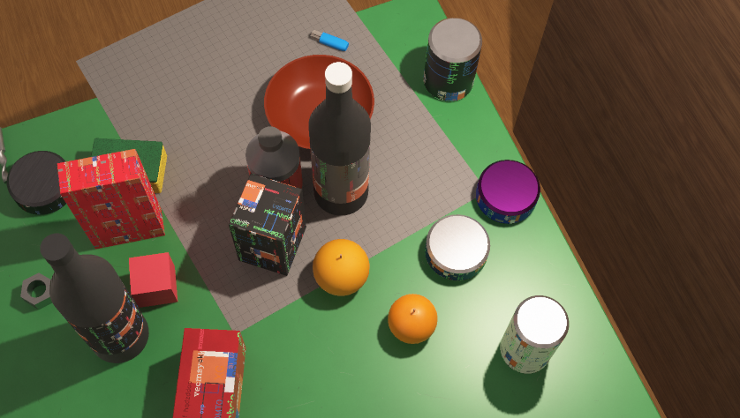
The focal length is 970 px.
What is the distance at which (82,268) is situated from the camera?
1.03 metres

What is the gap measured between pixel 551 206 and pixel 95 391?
3.721ft

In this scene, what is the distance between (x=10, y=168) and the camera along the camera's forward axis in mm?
1352

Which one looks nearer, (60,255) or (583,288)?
(60,255)

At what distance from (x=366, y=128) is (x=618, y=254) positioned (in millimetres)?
825

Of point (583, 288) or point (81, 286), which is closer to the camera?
point (81, 286)

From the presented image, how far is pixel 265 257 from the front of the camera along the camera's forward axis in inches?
49.41

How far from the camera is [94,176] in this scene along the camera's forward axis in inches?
45.39

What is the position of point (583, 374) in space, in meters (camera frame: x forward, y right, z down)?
(1.244, 0.274, 0.213)

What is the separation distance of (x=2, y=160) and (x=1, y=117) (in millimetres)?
840

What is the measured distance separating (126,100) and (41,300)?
0.32 metres

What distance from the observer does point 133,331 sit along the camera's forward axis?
118.5 cm

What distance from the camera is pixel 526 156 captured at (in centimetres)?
210.2

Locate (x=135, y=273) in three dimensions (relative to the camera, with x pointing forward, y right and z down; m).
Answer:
(1.236, -0.299, 0.083)

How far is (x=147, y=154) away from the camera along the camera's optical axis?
131.9cm

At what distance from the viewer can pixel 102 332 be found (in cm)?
112.7

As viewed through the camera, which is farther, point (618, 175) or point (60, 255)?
point (618, 175)
